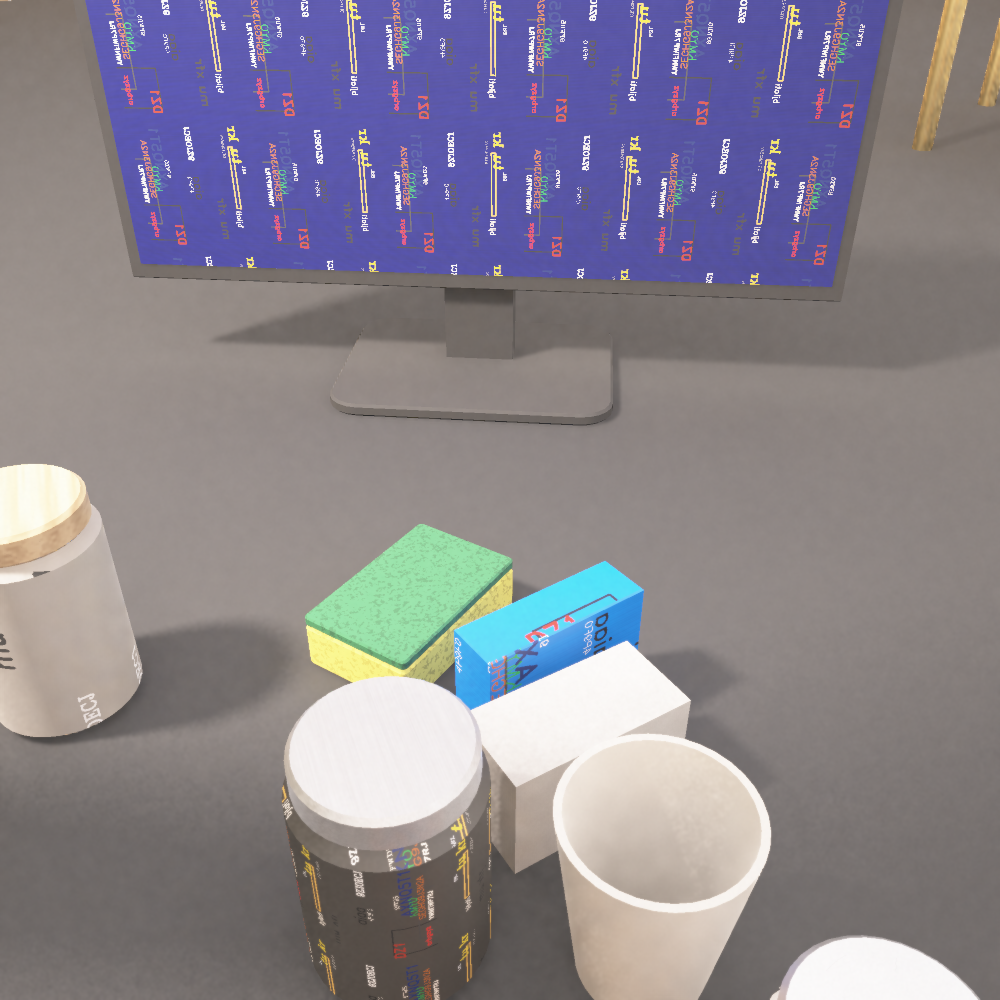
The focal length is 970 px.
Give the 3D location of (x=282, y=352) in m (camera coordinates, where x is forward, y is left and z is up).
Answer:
(0.833, 0.188, 0.127)

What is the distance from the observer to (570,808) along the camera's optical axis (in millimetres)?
345

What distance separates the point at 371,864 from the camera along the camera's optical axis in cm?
30.4

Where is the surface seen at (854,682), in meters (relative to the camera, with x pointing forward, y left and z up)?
(0.499, -0.183, -0.094)

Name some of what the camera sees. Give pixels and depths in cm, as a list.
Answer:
- monitor (491, 166): 70.3 cm
- sponge (408, 607): 49.8 cm

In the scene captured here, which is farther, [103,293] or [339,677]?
[103,293]

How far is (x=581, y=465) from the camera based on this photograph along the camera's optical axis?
0.678 metres

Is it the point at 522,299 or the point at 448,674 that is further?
the point at 522,299

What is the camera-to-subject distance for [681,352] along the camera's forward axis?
833 mm

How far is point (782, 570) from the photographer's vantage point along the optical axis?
57.8 cm

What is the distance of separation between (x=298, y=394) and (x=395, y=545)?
0.269 m

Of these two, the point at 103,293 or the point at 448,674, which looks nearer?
the point at 448,674

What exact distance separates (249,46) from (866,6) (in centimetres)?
41.5

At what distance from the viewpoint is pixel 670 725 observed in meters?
0.414

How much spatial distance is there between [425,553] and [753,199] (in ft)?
1.219

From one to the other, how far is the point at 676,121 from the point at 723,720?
1.387ft

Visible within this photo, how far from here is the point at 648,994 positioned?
33.7 cm

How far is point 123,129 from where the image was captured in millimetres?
713
